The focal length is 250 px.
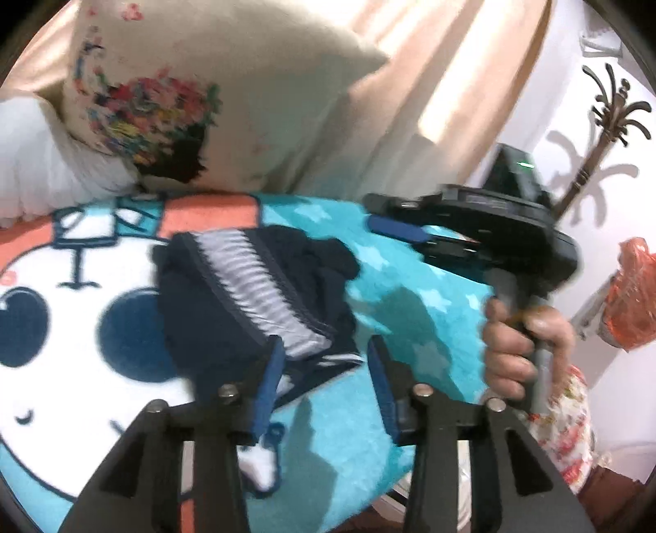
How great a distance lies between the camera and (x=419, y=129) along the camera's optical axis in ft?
1.390

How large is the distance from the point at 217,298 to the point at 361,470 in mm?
172

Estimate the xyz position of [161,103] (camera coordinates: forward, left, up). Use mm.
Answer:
(157, 153, 160)

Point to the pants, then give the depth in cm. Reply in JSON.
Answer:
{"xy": [254, 304], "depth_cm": 16.9}

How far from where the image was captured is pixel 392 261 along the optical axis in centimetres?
38.2

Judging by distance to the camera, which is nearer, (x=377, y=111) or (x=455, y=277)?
(x=377, y=111)

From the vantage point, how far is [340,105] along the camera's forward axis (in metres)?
0.322

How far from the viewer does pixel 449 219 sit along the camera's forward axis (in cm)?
15.2

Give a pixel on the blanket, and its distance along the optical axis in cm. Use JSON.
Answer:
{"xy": [410, 320], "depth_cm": 30.5}

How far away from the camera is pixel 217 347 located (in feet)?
0.482

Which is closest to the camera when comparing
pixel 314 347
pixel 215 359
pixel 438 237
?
pixel 215 359

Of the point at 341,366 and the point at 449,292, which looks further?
the point at 449,292

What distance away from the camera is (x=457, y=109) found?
0.401 m

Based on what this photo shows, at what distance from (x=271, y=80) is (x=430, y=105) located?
365mm

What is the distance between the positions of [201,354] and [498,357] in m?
0.206

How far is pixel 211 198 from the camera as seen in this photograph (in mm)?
301

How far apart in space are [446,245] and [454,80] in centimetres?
41.6

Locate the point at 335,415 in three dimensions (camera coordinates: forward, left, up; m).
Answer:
(0.181, -0.008, -0.114)

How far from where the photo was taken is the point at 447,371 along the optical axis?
0.268 meters
